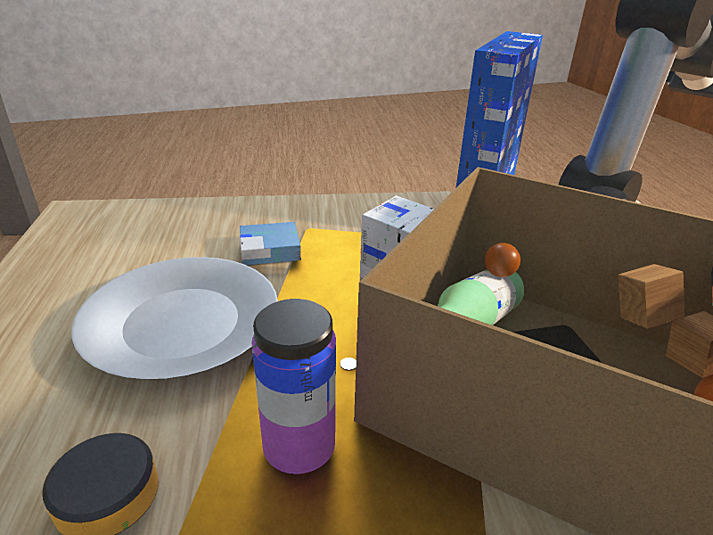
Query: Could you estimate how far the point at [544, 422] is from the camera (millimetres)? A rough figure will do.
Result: Approx. 409 mm.
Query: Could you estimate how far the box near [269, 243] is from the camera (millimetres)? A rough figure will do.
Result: Approx. 769 mm.
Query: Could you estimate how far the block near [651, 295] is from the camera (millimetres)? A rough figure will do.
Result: Approx. 514 mm.
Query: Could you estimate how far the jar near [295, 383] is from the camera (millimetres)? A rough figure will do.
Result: Approx. 412 mm.
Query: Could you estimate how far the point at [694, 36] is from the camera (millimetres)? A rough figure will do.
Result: Approx. 674 mm.
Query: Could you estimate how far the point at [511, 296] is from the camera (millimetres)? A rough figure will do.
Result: Approx. 612 mm.
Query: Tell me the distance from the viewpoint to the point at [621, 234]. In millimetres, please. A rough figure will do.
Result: Approx. 606 mm.
